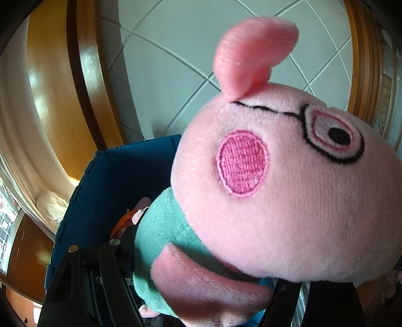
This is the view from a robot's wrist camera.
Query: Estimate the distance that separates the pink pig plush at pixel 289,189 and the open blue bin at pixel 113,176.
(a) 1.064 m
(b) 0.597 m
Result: (b)
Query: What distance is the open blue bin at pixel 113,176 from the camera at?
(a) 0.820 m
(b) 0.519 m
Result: (b)
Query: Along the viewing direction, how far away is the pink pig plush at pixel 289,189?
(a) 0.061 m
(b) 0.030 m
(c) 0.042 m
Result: (c)
